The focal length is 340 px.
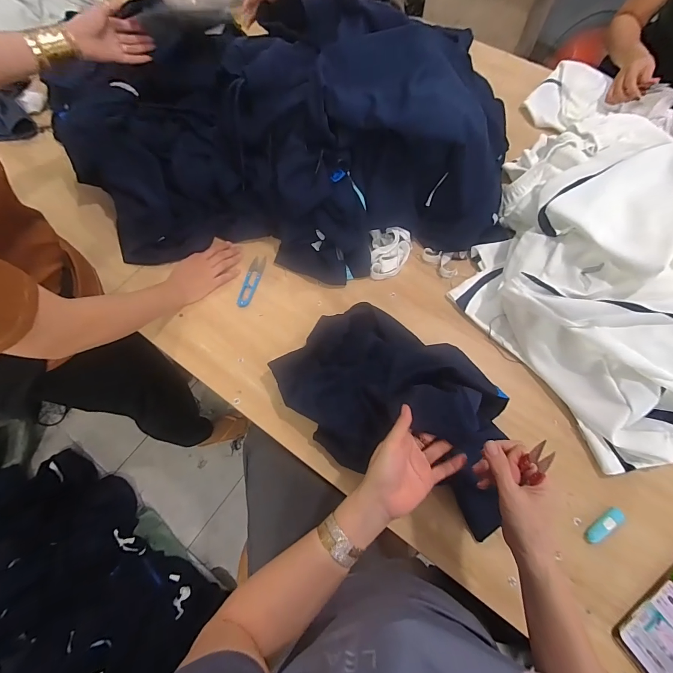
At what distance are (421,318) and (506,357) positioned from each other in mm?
162

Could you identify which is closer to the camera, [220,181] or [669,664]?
[669,664]

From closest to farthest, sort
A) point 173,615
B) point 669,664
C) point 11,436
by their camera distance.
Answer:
point 669,664 → point 173,615 → point 11,436

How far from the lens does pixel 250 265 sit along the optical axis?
700mm

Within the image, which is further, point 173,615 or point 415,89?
point 173,615

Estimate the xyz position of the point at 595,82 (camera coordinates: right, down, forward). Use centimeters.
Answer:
(64.4, -63.3, 85.2)

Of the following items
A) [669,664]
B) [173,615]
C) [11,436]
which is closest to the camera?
[669,664]

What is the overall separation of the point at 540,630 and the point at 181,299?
2.182 ft

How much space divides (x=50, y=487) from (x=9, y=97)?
1143mm

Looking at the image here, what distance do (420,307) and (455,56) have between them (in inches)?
18.60

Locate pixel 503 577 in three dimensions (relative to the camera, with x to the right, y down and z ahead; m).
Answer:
(0.235, 0.340, 0.481)

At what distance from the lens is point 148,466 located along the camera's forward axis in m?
1.227

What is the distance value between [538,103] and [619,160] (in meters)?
0.397

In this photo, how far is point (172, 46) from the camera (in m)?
0.692

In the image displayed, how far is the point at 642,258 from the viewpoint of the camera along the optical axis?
1.552 feet

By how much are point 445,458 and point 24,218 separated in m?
0.608

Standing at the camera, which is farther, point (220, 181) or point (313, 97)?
point (220, 181)

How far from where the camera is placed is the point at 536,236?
0.577 metres

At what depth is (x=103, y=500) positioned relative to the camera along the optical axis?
1164 millimetres

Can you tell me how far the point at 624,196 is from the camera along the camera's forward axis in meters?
0.513

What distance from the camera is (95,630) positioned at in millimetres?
877

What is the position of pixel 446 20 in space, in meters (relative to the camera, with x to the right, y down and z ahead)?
(0.535, -1.539, 1.670)

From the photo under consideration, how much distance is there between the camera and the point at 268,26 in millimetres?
625
